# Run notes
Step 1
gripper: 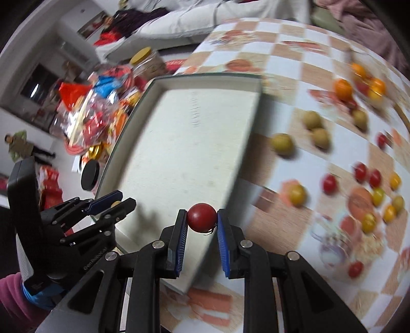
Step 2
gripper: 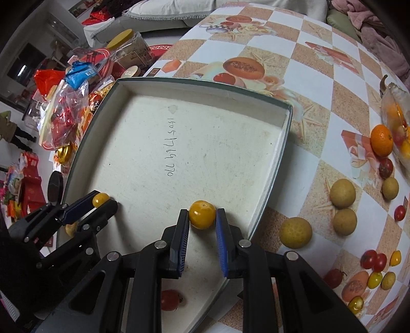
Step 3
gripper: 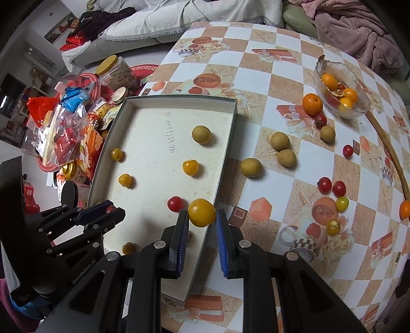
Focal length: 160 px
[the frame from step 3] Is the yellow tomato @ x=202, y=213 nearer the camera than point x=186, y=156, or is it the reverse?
Pretty sure it's the yellow tomato @ x=202, y=213.
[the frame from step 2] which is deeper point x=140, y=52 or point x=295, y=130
Point x=140, y=52.
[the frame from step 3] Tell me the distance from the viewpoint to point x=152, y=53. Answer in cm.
Approximately 115.6 centimeters.
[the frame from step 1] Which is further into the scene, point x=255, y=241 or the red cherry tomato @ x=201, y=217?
The more distant is point x=255, y=241.
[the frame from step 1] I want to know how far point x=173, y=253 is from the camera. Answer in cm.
About 7.3 centimeters from the camera.
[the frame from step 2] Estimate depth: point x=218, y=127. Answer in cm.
Close to 14.4 centimeters.
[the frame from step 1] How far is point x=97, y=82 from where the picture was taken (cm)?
I'd estimate 51.2 centimeters.
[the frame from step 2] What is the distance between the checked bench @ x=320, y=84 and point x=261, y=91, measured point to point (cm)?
It comes to 8.4 centimeters.
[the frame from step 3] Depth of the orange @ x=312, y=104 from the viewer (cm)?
Roughly 18.0 centimeters.
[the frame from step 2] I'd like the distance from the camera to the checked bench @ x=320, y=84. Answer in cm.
The camera is 12.6 centimeters from the checked bench @ x=320, y=84.
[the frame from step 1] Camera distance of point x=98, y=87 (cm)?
Point x=98, y=87 sits about 50.5 centimeters away.
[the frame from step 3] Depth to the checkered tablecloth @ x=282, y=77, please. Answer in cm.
Estimated at 22.6 centimeters.
